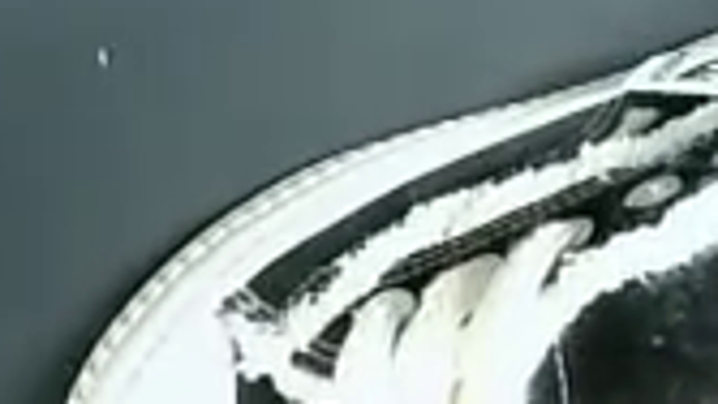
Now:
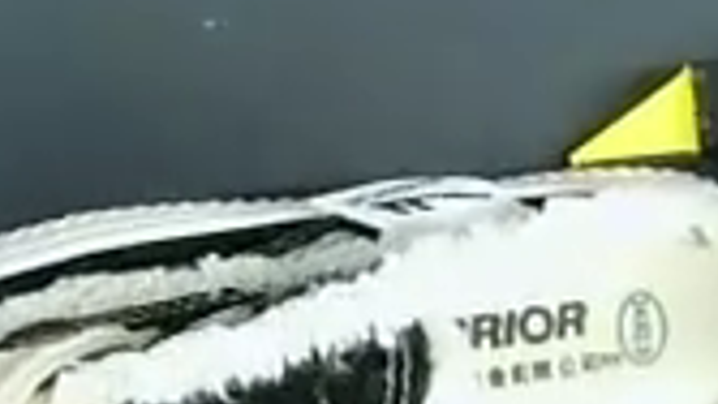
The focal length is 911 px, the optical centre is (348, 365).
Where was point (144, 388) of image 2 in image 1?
[649, 260]
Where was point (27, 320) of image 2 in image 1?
[400, 254]
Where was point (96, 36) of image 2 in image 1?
out of view
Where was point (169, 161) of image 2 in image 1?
[399, 88]
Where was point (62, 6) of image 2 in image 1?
out of view
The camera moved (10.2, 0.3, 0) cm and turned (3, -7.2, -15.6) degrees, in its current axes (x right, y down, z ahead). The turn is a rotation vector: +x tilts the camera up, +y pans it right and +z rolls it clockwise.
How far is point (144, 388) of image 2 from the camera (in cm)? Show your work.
Match in image 1: (649, 260)
Lens distortion: too large to triangulate
Depth ≈ 13.9 cm
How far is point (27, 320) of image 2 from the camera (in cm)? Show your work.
Match in image 1: (400, 254)
Lens distortion: too large to triangulate
Depth ≈ 17.3 cm
